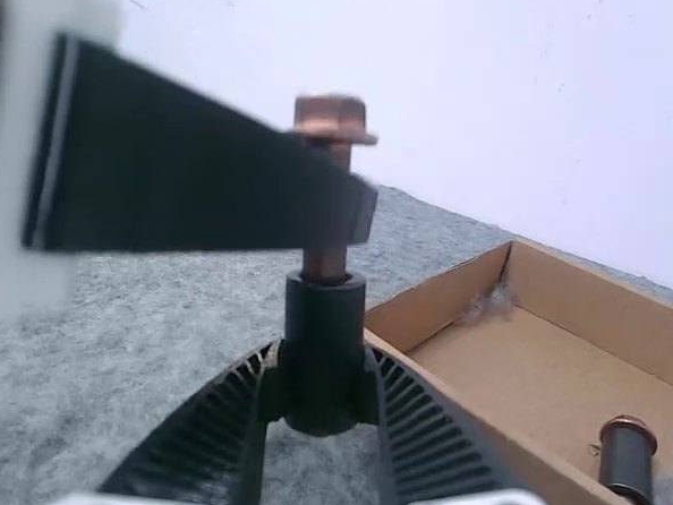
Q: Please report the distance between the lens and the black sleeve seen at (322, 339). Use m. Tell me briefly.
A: I'd estimate 0.116 m.
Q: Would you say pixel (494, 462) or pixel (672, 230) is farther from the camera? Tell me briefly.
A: It would be pixel (672, 230).
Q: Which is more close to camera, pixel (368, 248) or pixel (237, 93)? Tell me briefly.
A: Pixel (368, 248), I think.
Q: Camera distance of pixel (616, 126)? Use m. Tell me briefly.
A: Pixel (616, 126) sits about 0.378 m away.
